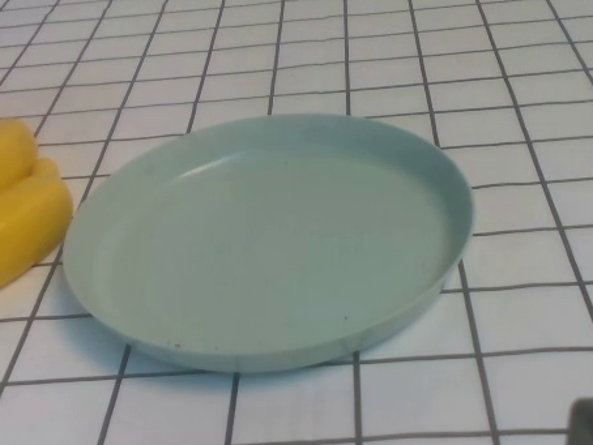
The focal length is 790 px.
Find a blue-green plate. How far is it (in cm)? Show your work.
Pixel: (271, 244)
Edge pixels: (64, 244), (466, 244)
Size in pixels = 466 − 64 = 402 px
Physical size ≈ 18.7 cm
Distance from the camera = focal length × physical size / size in pixels = 790 × 18.7 / 402 = 36.7 cm
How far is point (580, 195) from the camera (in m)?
0.40
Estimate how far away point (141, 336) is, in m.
0.34
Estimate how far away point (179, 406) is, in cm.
31.2
